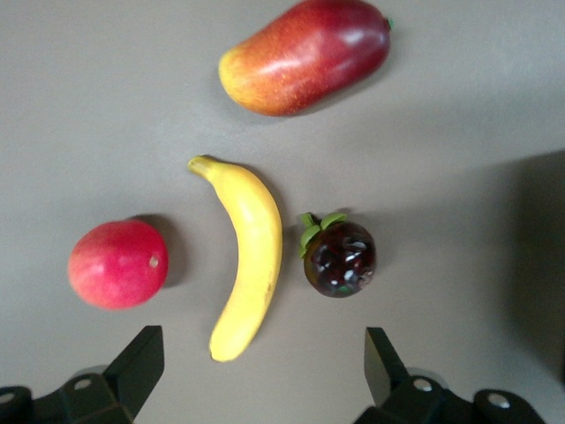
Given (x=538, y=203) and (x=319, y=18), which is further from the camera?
(x=538, y=203)

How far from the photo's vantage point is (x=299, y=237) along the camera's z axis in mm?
309

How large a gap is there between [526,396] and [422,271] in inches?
6.21

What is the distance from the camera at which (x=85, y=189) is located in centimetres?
32.7

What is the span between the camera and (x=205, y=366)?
14.09 inches

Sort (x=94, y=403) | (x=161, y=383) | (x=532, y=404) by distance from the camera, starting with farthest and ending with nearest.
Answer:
(x=161, y=383), (x=532, y=404), (x=94, y=403)

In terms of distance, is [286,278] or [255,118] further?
[286,278]

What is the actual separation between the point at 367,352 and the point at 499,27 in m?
0.25

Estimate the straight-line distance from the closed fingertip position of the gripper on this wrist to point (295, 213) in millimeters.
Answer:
155

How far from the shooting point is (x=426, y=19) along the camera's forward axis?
10.00 inches

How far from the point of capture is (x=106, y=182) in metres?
0.32

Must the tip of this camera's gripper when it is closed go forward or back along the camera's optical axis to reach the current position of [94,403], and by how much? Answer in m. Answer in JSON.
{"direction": "back", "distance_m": 0.070}

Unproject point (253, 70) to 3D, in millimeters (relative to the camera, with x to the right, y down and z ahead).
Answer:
(-21, -99, 232)

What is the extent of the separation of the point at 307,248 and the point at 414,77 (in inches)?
6.21

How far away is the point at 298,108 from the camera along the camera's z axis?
252mm

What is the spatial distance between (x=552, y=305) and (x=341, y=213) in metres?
0.20

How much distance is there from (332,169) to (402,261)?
4.04 inches

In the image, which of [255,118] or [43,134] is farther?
[43,134]

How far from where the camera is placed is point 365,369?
15.0 cm

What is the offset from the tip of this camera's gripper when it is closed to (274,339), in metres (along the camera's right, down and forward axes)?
(-0.001, 0.060, 0.174)

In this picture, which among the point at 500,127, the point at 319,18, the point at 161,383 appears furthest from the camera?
the point at 161,383

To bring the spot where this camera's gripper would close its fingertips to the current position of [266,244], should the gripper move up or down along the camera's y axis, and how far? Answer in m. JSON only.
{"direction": "up", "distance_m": 0.039}

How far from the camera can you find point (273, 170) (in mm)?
298

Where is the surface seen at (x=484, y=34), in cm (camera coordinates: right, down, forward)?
(14.7, -13.5, 25.1)

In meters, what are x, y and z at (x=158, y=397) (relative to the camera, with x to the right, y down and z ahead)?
(-0.141, 0.201, 0.377)

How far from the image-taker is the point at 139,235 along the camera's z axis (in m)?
0.28
